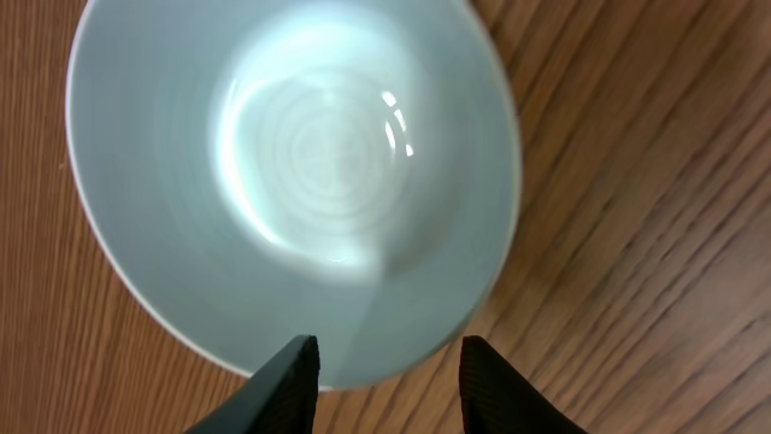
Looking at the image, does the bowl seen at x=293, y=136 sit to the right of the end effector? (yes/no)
No

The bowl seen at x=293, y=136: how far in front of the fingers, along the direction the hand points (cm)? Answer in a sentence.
Moving straight along its axis, the tool tip reaches the level of the bowl seen at x=293, y=136 after 6.6 cm.

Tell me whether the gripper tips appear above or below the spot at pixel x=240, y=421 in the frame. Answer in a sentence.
In the frame, the gripper tips are above the spot at pixel x=240, y=421.

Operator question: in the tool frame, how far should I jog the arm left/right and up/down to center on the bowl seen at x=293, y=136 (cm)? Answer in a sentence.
The in-plane displacement from the gripper axis to the bowl seen at x=293, y=136 amounts to 3.2 cm left and 3.9 cm up.

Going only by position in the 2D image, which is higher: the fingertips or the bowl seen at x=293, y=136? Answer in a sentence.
The bowl seen at x=293, y=136 is higher in the 2D image.

